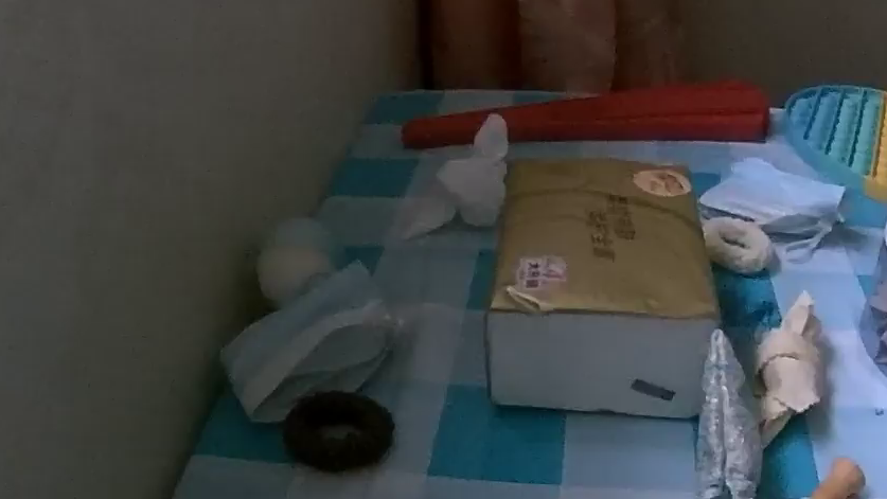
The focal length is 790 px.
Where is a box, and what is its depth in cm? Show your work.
Position in the image: (602, 309)
Opposite edges: (494, 277), (716, 293)
Apparent size = √((716 - 494)² + (293 - 277)²) = 223 px
Real size ≈ 9.0 cm
Depth = focal length · real size / apparent size = 790 · 9.0 / 223 = 31.9 cm
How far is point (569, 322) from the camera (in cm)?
30.7
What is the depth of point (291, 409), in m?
0.338
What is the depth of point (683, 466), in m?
0.313
